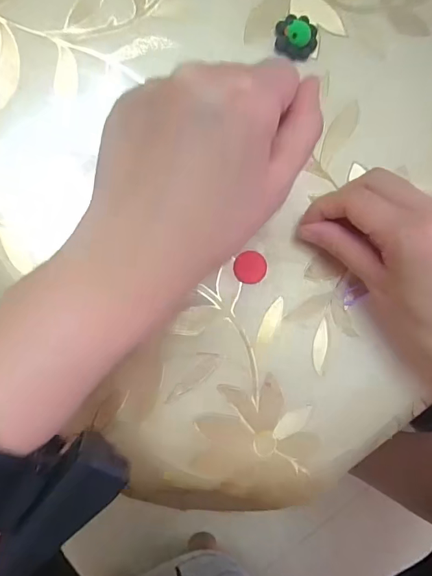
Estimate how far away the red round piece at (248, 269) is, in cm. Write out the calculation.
Endpoints: (232, 267), (267, 267)
Real size ≈ 2.4 cm
Apparent size = 267 - 232 = 35 px
Focal length ≈ 450 px
Depth = focal length · real size / apparent size = 450 · 2.4 / 35 = 30.9 cm
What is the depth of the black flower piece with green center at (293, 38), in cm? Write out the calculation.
Endpoints: (294, 15), (294, 61)
Real size ≈ 3.3 cm
Apparent size = 61 - 15 = 46 px
Depth = focal length · real size / apparent size = 450 · 3.3 / 46 = 32.3 cm
